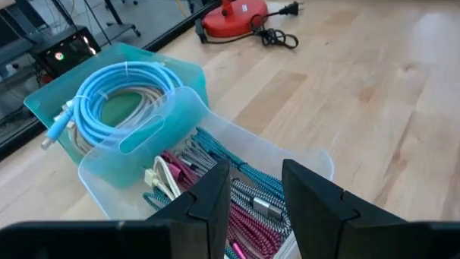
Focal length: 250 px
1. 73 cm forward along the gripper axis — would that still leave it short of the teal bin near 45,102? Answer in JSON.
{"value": false}
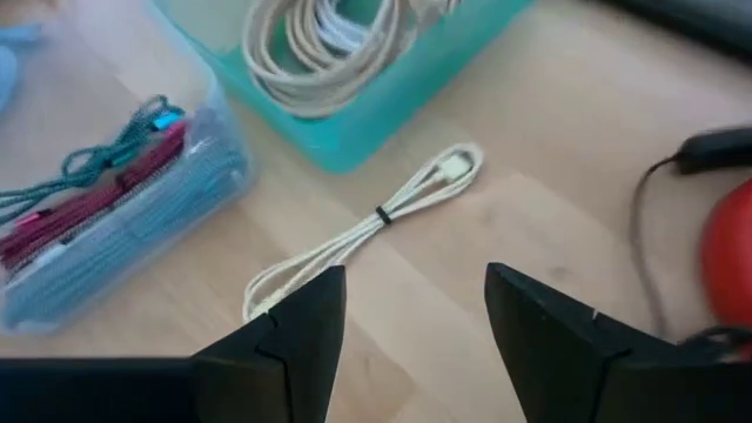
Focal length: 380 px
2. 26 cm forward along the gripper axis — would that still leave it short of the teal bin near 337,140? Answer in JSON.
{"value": false}
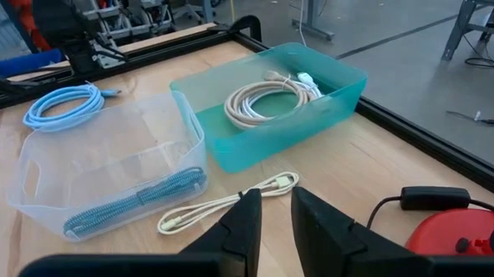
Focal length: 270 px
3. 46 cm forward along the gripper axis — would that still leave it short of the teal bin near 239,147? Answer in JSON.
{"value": false}
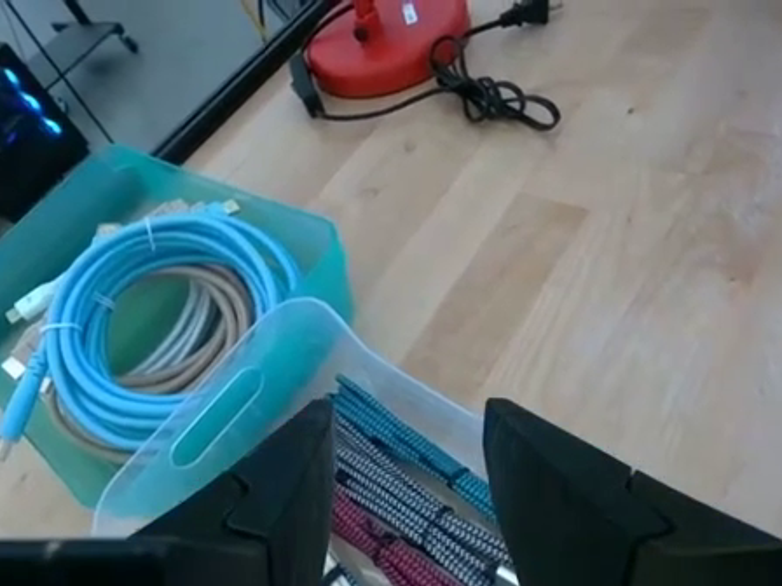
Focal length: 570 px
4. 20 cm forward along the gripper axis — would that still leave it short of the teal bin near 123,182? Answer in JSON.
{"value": true}
